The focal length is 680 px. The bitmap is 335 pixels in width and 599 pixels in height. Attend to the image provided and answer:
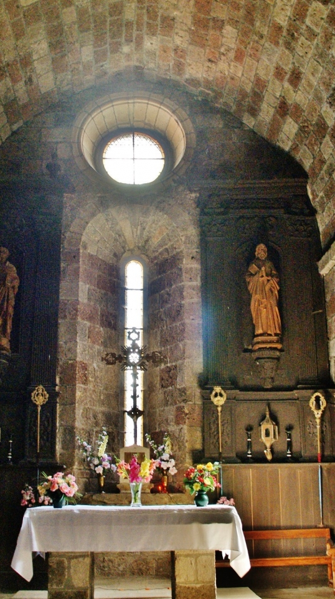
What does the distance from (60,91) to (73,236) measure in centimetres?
227

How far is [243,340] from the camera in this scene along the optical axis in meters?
9.43

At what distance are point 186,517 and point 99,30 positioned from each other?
6705 mm

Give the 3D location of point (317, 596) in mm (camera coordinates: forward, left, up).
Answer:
(7432, -1645, -3260)

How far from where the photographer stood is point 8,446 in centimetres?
889

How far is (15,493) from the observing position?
855 centimetres

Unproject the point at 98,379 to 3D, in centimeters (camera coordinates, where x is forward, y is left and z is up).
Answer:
(967, 99, -114)

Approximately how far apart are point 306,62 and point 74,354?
190 inches

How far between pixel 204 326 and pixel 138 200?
2142 mm

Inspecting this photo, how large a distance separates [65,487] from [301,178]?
18.5 feet

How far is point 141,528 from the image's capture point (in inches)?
240

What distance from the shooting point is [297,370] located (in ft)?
30.3

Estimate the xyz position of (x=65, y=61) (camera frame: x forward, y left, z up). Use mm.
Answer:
(9764, 1458, 3389)

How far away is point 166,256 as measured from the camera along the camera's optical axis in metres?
10.2

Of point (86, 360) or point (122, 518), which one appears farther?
point (86, 360)

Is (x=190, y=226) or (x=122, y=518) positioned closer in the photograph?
(x=122, y=518)

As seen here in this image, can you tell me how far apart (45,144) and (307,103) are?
3.86 meters

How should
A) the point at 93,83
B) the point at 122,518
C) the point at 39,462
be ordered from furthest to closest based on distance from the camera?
the point at 93,83
the point at 39,462
the point at 122,518

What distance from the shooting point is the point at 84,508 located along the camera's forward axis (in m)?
6.29

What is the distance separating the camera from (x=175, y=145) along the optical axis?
10.8 meters

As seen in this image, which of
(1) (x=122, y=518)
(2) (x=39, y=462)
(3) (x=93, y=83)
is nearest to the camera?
(1) (x=122, y=518)

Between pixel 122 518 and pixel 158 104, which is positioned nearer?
pixel 122 518

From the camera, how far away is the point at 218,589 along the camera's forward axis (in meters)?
7.71
